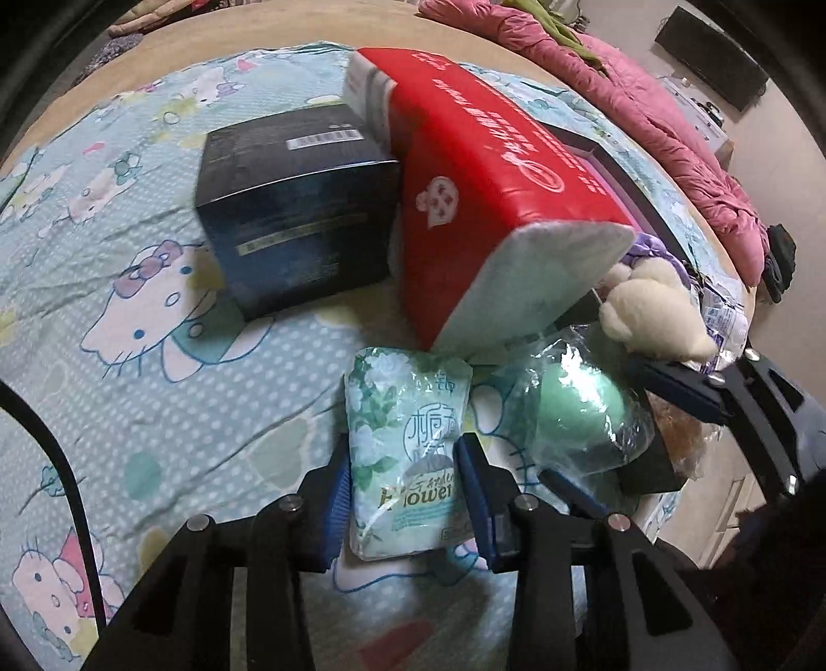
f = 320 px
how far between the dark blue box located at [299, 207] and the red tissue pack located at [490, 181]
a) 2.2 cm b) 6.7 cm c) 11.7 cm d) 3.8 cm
b)
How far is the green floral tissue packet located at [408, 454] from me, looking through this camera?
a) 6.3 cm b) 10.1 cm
b)
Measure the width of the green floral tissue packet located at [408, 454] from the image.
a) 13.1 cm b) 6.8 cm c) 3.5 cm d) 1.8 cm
c)
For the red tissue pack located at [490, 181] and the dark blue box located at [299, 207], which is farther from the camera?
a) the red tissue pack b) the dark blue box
b)
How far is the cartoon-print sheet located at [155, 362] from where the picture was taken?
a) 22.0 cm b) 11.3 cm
b)
